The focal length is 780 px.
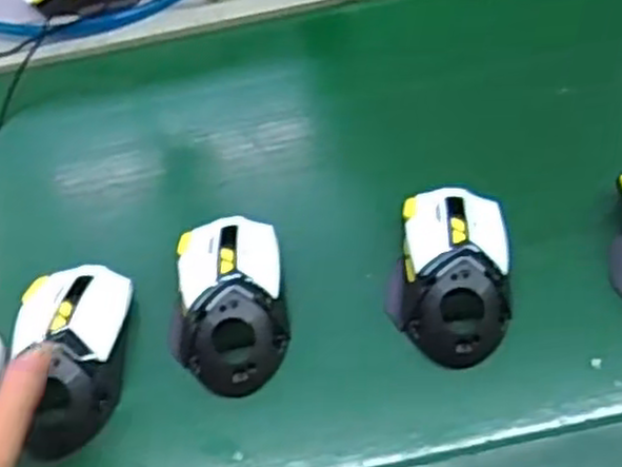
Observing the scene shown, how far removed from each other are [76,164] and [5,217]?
6.6 cm

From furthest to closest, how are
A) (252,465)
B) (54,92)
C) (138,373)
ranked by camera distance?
(54,92) > (138,373) > (252,465)

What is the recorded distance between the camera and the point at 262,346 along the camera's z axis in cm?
46.8

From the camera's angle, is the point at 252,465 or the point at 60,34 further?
the point at 60,34

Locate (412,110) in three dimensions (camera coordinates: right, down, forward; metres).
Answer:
(0.081, -0.098, 0.619)

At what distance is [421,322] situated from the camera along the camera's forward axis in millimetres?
472

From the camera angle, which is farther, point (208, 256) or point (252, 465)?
point (208, 256)

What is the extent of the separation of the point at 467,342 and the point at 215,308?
15.0 cm

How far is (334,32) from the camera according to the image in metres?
0.669

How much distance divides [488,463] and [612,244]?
0.560 feet

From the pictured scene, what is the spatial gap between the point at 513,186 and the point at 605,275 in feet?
0.305

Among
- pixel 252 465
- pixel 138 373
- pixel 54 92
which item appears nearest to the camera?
pixel 252 465

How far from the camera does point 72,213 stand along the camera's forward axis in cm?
57.4

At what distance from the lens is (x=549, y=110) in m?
0.585

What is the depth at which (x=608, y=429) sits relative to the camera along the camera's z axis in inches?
16.99

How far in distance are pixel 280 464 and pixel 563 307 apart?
0.646 ft

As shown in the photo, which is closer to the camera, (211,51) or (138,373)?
(138,373)

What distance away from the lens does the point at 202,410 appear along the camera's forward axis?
471 mm

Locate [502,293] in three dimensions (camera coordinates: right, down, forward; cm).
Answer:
(11.4, 3.6, 46.4)

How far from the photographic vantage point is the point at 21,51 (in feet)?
2.147

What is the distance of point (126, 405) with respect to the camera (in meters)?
0.483

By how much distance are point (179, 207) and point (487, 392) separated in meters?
0.262

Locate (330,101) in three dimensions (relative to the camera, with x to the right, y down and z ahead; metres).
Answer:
(0.016, -0.108, 0.634)
